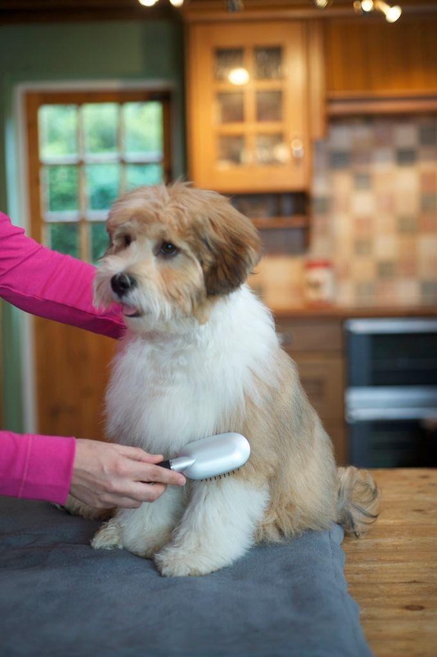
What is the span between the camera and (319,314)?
3900 mm

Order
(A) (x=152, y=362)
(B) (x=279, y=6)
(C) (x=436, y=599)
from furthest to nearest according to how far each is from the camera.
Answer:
(B) (x=279, y=6) > (A) (x=152, y=362) > (C) (x=436, y=599)

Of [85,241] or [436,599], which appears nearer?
[436,599]

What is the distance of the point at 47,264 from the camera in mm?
1663

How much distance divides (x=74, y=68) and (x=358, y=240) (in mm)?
2014

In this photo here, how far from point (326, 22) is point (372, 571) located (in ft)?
11.7

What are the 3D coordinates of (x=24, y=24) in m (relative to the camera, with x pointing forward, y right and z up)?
(4.55, -1.17, 1.84)

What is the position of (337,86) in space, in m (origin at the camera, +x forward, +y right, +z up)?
(4.22, 0.67, 1.36)

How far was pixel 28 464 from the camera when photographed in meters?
1.18

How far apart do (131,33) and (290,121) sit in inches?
46.9

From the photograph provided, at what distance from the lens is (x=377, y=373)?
3.92 m

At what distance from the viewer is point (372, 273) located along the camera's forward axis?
461cm

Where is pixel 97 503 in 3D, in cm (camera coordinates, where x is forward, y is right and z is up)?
(124, -20, -29)

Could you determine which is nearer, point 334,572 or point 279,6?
point 334,572

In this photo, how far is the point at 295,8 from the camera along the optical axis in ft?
13.2

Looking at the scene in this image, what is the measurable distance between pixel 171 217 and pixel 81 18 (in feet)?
12.3

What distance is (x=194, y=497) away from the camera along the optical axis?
52.5 inches

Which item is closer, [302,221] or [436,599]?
[436,599]

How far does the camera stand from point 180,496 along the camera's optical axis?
1422 mm

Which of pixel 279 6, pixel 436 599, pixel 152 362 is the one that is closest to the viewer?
pixel 436 599

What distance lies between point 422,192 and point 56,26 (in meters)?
2.43

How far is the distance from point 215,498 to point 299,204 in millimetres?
3379

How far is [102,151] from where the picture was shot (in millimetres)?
4699
